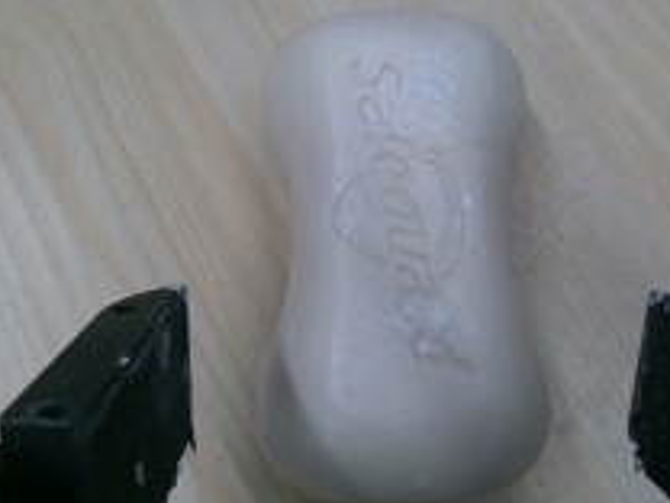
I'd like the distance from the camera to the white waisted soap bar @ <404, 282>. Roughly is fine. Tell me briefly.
0.12 m.
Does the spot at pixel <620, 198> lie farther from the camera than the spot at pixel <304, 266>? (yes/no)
yes
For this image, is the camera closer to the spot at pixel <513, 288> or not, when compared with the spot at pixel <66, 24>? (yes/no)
yes
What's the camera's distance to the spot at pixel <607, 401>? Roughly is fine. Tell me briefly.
Close to 0.14 m.
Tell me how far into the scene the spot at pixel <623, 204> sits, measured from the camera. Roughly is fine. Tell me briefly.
Maybe 0.15 m.
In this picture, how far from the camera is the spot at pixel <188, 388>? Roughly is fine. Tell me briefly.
Its depth is about 0.10 m.
